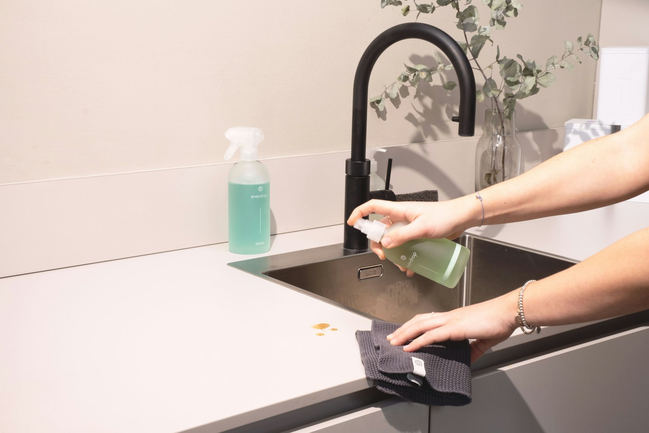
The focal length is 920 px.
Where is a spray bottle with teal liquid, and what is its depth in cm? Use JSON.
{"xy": [248, 194], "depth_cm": 162.7}
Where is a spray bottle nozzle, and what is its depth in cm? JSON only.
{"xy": [244, 142], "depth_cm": 160.1}
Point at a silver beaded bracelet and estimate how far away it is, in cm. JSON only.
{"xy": [522, 315], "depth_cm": 124.3}
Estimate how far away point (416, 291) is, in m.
1.758
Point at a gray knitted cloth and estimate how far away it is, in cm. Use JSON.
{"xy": [417, 368], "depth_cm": 121.2}
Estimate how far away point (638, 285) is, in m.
1.159
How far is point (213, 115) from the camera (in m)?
1.688
